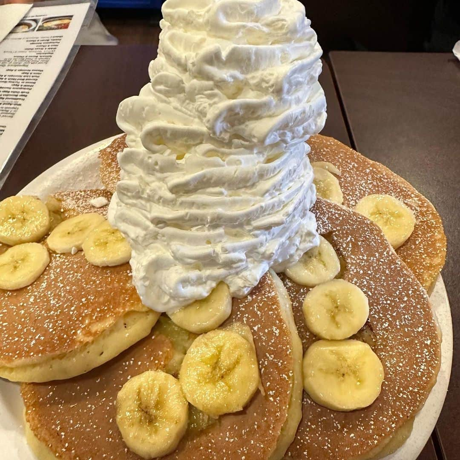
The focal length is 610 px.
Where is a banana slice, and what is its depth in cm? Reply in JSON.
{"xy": [219, 372], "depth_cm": 21.2}
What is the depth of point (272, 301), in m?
0.223
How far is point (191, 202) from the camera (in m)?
0.211
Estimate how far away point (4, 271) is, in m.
0.233
